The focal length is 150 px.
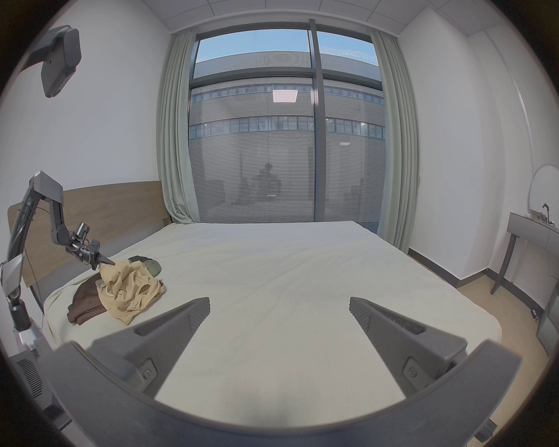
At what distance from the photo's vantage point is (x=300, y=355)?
11.53 inches

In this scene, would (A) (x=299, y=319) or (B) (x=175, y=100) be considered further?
(B) (x=175, y=100)

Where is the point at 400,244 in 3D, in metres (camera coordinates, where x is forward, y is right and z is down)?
(1.389, 1.300, 0.223)

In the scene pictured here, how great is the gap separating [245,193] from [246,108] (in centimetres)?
90.3

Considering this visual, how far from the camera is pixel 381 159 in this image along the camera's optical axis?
1.359 m

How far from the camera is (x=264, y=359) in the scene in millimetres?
284

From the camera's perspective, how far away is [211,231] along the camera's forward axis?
1213mm

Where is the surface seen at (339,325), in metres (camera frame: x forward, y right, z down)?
(0.369, 0.166, 0.290)

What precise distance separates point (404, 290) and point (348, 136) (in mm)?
1437

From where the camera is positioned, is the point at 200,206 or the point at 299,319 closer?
the point at 299,319

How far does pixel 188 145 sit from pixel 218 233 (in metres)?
1.067

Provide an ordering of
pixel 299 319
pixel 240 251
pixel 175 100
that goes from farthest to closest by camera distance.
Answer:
pixel 175 100 > pixel 240 251 > pixel 299 319

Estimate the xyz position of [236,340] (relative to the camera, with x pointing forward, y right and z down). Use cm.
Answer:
(33.2, -11.8, 31.0)

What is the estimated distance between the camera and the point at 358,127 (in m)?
1.296

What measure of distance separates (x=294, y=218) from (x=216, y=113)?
56.03 inches

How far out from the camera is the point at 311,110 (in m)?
1.341

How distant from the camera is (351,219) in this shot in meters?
1.506

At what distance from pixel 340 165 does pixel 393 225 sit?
82.0 cm

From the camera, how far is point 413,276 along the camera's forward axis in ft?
1.711

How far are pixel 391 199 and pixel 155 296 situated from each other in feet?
6.057

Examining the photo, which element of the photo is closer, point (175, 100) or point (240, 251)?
point (240, 251)

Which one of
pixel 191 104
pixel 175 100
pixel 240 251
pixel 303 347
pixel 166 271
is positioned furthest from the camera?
pixel 191 104

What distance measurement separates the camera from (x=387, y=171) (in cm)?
127.6
